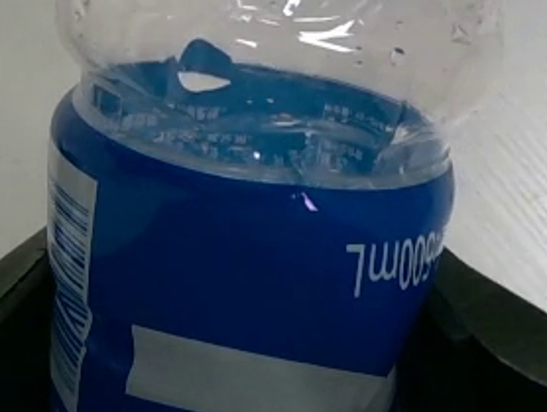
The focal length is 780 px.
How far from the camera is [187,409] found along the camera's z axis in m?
0.09

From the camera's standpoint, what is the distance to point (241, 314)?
0.09 meters

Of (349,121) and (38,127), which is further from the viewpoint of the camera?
(38,127)

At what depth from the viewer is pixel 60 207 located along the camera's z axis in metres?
0.10

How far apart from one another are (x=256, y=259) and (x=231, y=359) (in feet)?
0.04

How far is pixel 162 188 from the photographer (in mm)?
89

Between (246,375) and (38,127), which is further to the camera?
(38,127)

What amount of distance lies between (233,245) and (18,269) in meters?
0.04

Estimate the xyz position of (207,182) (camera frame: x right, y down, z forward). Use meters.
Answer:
(-0.007, -0.003, 0.087)

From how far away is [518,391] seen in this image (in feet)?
0.21

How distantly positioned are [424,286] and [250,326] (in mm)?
24

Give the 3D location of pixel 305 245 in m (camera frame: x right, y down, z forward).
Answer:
(0.004, 0.004, 0.087)

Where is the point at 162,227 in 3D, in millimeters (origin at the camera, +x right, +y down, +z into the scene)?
(-13, 2, 89)

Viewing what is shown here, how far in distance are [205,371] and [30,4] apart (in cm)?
31.1

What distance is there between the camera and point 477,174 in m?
0.34

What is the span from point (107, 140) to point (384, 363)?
4.3 cm

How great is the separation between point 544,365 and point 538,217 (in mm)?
274

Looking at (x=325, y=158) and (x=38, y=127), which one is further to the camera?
(x=38, y=127)

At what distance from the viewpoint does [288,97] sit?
0.10m

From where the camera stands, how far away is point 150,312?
91mm

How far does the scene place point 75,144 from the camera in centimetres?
9.3
